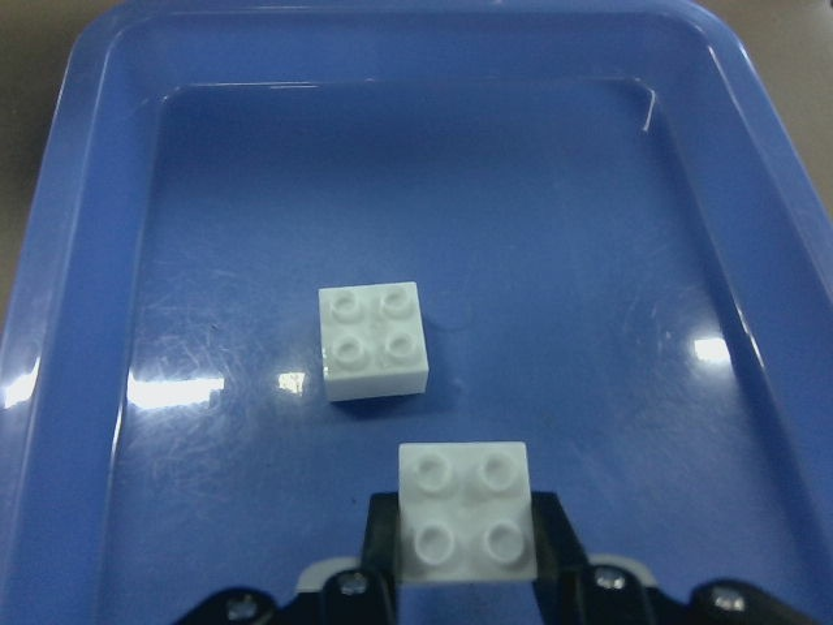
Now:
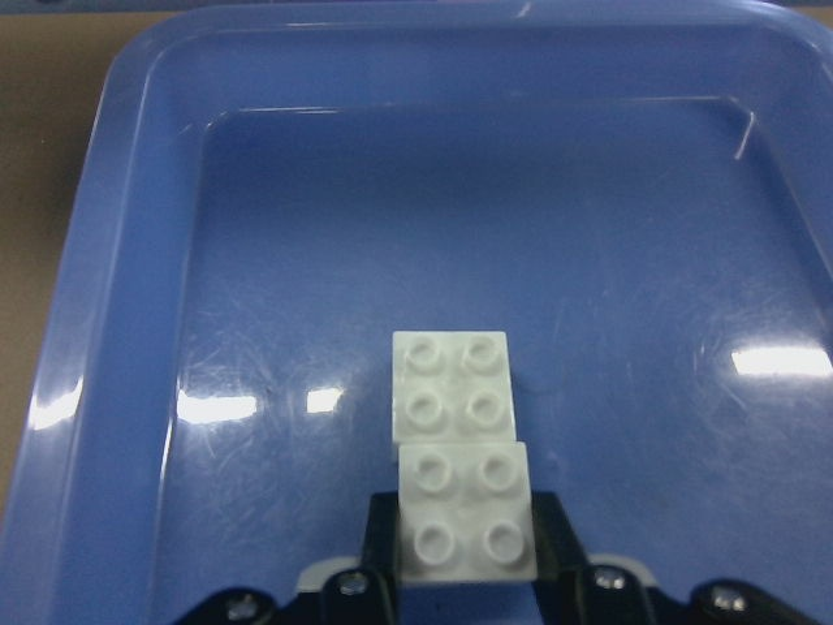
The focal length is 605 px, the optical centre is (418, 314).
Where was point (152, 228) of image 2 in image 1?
[112, 188]
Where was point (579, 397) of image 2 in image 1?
[484, 334]
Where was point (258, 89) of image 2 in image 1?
[209, 66]
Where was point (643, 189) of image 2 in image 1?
[553, 158]
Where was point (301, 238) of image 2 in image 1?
[246, 199]
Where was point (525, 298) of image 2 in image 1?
[442, 252]
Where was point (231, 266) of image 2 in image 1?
[183, 223]
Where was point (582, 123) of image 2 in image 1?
[502, 99]
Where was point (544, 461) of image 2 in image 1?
[449, 386]
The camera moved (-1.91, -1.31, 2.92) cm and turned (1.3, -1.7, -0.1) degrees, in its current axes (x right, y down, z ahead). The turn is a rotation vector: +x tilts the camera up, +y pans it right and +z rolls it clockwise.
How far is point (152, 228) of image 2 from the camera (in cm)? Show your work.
Same point in image 1: (112, 188)
Lens distortion: small
With the camera's turn undone = (112, 188) rotated by (-1.3, 1.7, 0.1) degrees = (136, 203)
Disparity in y = 203 - 228 = -25 px
Pixels from centre = 203 - 314 = -111 px
Depth = (focal length * move down - pixels from centre * move ahead) / disparity = (605 * (-1.31) - (-111) * 2.92) / (-25) = (-792.55 - (-324.12)) / (-25) = -468.43 / (-25) = 18.7 cm
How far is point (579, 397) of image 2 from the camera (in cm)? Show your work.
Same point in image 1: (484, 334)
Lens distortion: small
With the camera's turn undone = (484, 334) rotated by (-1.3, 1.7, 0.1) degrees = (502, 348)
Disparity in x = 502 - 579 = -77 px
Pixels from centre = 502 - 418 = 84 px
Depth = (focal length * move right - pixels from centre * move ahead) / disparity = (605 * (-1.91) - 84 * 2.92) / (-77) = (-1155.55 - 245.28) / (-77) = -1400.83 / (-77) = 18.2 cm
